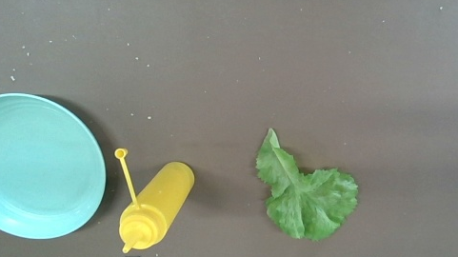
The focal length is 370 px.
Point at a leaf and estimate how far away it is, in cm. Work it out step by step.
Position in the image: (308, 206)
Endpoints: (257, 168), (345, 220)
Apparent size = √((345 - 257)² + (220 - 168)²) = 102 px
Physical size ≈ 14.3 cm
Depth = focal length · physical size / apparent size = 370 · 14.3 / 102 = 51.9 cm
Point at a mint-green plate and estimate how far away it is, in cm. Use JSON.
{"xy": [38, 163], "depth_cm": 49.2}
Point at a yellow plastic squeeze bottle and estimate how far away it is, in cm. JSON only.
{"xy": [146, 220], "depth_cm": 35.5}
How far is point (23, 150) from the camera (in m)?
0.487
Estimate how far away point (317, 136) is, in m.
0.492
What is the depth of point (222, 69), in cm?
47.0
